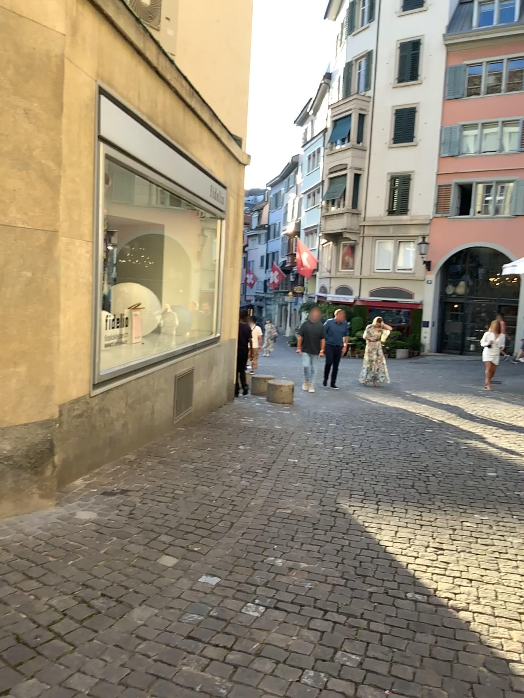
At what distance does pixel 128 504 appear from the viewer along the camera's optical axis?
4062mm

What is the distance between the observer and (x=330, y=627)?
105 inches

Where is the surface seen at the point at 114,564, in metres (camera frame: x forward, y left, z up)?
(3.11, 0.78, -1.19)

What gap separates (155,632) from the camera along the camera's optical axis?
8.21ft

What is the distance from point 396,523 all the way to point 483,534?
58 cm

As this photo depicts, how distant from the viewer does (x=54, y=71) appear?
140 inches

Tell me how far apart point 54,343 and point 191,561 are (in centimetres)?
164

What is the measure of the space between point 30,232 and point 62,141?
0.67m

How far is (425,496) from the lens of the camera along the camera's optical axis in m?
4.80

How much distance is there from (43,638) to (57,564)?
0.67 m

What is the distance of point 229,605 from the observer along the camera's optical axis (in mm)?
2799

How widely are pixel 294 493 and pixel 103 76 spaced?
11.8 ft

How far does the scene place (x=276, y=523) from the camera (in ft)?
13.1

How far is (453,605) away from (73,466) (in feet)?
9.19

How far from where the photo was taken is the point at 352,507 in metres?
4.45

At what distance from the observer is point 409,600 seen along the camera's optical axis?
2.99 meters

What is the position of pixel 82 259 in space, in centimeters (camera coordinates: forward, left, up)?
(430, 132, 61)

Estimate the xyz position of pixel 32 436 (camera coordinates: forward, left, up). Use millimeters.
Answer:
(3627, 1415, -589)
